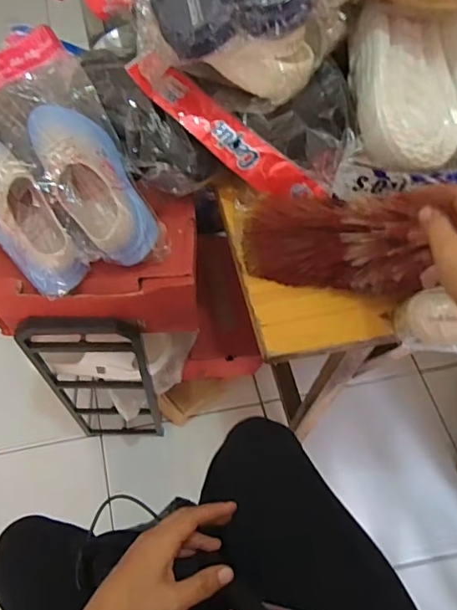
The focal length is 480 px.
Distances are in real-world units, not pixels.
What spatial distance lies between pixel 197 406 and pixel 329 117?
72.9 cm

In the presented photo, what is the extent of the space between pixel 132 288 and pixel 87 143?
19.1cm

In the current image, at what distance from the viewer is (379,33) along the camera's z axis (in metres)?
0.625

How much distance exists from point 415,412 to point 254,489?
751 millimetres

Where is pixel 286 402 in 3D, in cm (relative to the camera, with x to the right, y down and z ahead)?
(11.7, 21.6, 106.8)

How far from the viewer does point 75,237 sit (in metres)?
0.583

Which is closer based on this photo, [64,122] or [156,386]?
[64,122]

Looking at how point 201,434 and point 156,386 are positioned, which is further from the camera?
point 201,434

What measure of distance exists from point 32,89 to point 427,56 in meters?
0.502

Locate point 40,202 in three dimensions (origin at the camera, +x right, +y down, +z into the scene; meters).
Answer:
(-0.230, -0.122, 0.568)

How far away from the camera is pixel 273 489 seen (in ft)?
2.187

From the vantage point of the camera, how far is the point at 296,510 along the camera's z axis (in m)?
0.655

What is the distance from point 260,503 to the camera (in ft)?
2.175

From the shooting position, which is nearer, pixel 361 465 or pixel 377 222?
pixel 377 222

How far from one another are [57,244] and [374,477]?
3.039 feet

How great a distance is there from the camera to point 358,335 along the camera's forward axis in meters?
0.594

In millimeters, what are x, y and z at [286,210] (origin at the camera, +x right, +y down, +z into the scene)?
(66, -114, 624)

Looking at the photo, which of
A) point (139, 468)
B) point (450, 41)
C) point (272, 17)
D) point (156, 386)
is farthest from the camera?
point (139, 468)

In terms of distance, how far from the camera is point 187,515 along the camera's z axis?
40.7 centimetres

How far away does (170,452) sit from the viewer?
117.9 centimetres

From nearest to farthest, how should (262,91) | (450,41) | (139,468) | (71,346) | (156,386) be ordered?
(262,91) < (450,41) < (71,346) < (156,386) < (139,468)

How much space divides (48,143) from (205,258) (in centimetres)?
52.1

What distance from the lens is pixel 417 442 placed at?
1.202 meters
